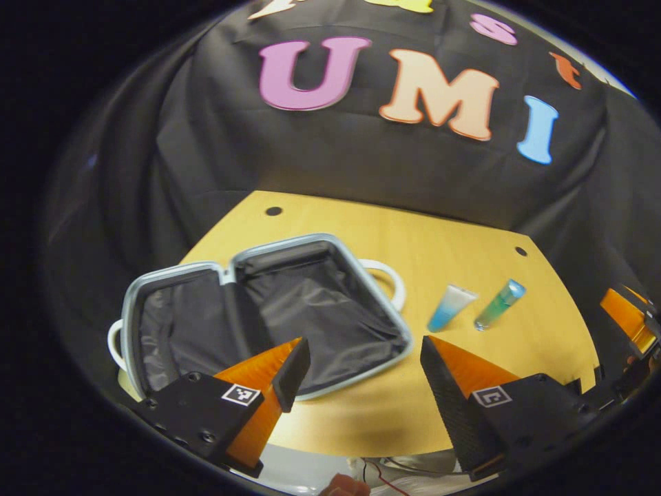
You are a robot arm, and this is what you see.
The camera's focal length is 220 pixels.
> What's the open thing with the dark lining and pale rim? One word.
Suitcase
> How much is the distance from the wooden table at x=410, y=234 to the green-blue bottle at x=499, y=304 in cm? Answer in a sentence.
That's roughly 35.4 cm.
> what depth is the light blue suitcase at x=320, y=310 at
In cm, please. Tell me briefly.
About 37.3 cm from the camera.
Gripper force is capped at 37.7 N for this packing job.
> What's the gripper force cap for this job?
The gripper force cap is 37.7 N.
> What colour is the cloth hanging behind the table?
The cloth is black.
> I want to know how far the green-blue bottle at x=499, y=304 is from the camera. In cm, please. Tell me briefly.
About 28.1 cm.
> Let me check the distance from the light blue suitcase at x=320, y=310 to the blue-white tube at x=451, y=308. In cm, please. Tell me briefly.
Approximately 22.3 cm.
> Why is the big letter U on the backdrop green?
It's purple, not green.
